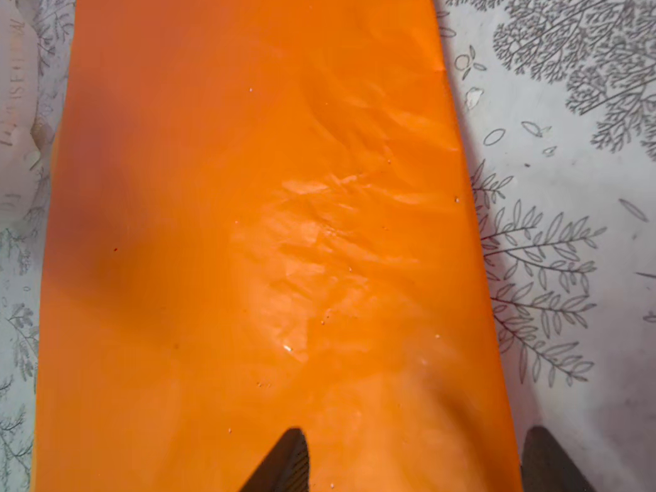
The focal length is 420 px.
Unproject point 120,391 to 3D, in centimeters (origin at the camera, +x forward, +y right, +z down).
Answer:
(23.8, -9.7, 6.5)

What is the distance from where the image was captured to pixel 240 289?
18.5 cm

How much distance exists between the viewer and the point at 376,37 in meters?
0.15

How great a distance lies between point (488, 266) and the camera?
0.404ft

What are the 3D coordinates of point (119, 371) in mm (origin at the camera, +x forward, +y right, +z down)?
(242, -100, 57)

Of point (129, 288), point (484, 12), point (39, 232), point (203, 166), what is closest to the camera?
point (484, 12)

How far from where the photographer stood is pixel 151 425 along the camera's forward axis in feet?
0.71

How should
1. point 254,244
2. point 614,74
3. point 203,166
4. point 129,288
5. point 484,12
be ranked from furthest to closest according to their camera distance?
point 129,288 → point 203,166 → point 254,244 → point 484,12 → point 614,74

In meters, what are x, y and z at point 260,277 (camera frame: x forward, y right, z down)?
(0.178, -0.025, 0.011)

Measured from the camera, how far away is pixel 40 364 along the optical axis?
29.7cm

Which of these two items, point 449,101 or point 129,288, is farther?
point 129,288

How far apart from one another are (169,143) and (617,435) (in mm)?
227

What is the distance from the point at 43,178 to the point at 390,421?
0.32 meters

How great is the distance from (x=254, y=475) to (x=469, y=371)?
0.07 meters

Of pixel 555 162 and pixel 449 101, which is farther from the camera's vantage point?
pixel 449 101

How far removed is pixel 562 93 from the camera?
113 mm

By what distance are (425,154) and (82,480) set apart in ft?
0.75

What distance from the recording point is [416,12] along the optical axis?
14.6cm

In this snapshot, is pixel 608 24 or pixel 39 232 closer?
pixel 608 24

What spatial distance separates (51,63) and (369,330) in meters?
0.36

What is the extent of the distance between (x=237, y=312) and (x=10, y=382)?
0.23m

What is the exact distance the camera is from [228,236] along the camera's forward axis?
194mm

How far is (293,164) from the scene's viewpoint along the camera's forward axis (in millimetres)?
173
